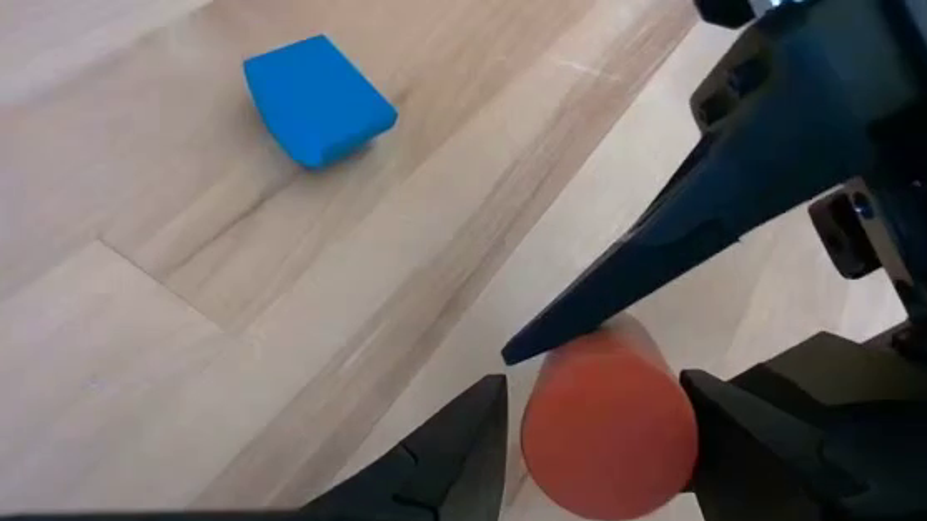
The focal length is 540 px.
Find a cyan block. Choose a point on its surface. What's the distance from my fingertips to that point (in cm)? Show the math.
Where the fingertips would meet: at (586, 396), depth: about 10.9 cm
Cyan block: at (327, 114), depth: about 16.8 cm
Forward = object depth - fingertip depth = 16.8 - 10.9 = 5.9 cm
Right of the fingertips: about -7.5 cm
Down from the fingertips: about -7.8 cm
Total distance = sqrt(forward^2 + right^2 + down^2) = sqrt(5.9^2 + (-7.5)^2 + (-7.8)^2) = 12.3 cm
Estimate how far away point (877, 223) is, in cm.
10.5
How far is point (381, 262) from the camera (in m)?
0.179
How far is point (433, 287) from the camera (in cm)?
18.3
